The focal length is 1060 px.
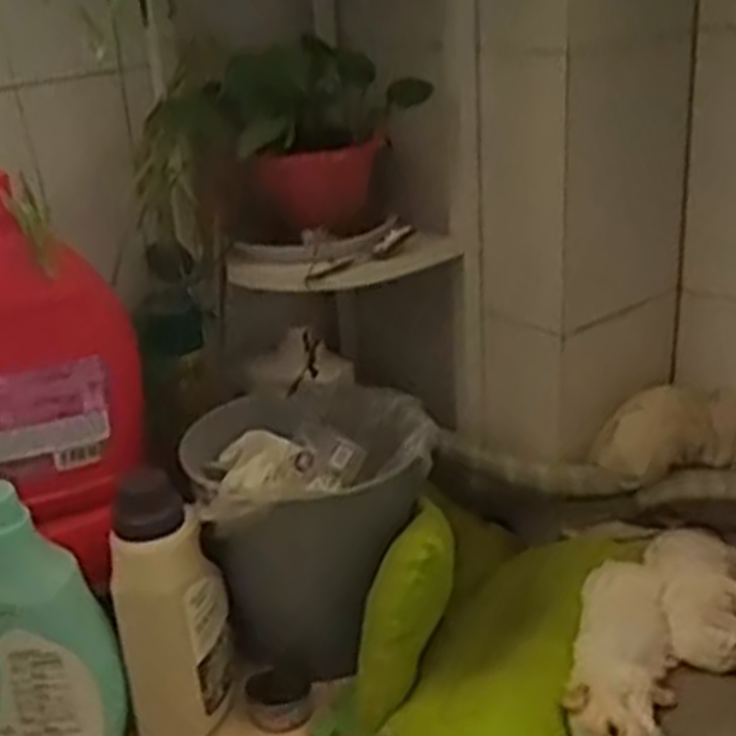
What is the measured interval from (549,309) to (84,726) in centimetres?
65.0

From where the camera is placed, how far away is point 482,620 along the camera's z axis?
3.736 feet

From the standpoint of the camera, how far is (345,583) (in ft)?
3.503

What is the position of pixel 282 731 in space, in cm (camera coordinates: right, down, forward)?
(-8.7, 36.9, 107.4)

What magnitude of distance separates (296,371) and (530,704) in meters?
0.467

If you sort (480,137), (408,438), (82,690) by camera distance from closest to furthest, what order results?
(82,690) → (408,438) → (480,137)

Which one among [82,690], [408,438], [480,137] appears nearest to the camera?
[82,690]

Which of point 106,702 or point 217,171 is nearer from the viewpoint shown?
point 106,702

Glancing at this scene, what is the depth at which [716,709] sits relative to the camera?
3.432 feet

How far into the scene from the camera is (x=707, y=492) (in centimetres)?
123.0

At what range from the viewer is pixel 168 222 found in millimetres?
1193

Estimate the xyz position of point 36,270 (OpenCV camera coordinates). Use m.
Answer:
(-0.315, -0.093, 0.998)

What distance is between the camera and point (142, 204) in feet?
3.926

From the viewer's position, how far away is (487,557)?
1207 millimetres

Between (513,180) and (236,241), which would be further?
(513,180)

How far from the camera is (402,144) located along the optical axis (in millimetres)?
1271

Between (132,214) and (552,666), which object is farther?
(132,214)

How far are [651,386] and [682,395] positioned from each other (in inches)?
1.42

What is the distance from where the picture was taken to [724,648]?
1050 millimetres

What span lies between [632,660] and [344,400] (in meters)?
0.408

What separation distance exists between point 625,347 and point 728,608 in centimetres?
30.6

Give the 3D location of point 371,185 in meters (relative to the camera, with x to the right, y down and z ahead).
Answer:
(0.004, -0.217, 1.264)

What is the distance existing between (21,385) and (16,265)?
0.118m
